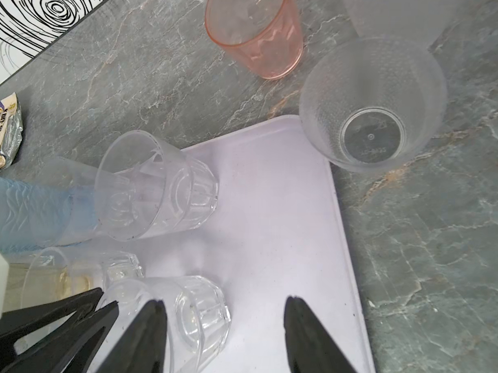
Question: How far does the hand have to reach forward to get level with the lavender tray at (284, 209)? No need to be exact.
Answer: 5 in.

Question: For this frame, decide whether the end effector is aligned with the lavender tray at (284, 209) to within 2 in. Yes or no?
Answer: No

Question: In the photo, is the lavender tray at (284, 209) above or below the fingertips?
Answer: Above.

